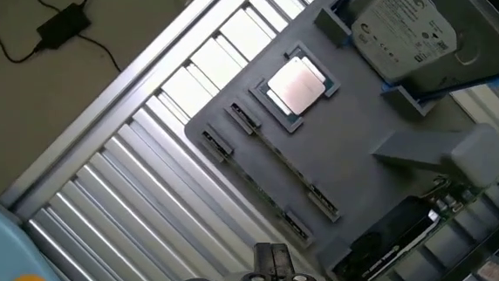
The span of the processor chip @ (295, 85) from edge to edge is 4.9 cm.
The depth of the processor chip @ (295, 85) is 31.2 cm.
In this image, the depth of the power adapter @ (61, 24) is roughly 117.9 cm.
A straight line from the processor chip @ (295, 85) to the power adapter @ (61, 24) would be 116.6 cm long.
